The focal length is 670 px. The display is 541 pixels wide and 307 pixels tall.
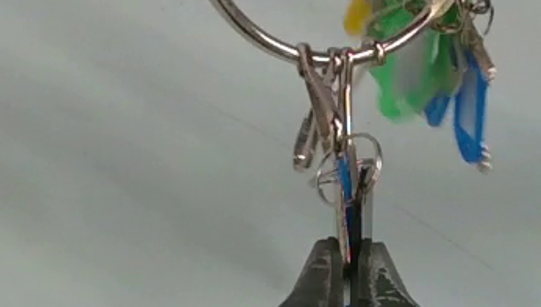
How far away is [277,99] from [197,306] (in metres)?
0.134

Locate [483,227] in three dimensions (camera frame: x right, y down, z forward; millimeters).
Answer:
(119, 41, 361)

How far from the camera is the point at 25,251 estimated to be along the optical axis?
34.0 centimetres

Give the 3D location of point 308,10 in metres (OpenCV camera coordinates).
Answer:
(0.026, -0.094, 0.446)

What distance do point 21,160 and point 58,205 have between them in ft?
0.114

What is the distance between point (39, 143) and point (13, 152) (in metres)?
0.014

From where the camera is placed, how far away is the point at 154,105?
39.4 cm

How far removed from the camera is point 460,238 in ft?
1.170

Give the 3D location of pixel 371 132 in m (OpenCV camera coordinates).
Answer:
(0.060, -0.012, 0.394)

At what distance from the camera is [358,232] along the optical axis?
0.145m

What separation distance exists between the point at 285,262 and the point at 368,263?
22.4 centimetres

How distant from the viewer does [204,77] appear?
1.338ft

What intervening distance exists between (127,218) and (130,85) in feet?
0.284

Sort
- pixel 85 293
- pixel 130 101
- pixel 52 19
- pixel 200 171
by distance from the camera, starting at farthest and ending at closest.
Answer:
pixel 52 19
pixel 130 101
pixel 200 171
pixel 85 293

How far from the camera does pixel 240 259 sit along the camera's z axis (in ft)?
1.127

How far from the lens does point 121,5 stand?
0.435 m

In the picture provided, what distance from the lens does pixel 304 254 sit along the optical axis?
1.140ft

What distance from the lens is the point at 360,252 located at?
13.0 cm

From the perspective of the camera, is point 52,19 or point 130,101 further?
point 52,19

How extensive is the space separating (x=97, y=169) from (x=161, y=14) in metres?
0.117

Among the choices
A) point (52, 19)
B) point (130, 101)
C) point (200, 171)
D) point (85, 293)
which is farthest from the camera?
point (52, 19)

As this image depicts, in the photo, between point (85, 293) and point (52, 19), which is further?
point (52, 19)
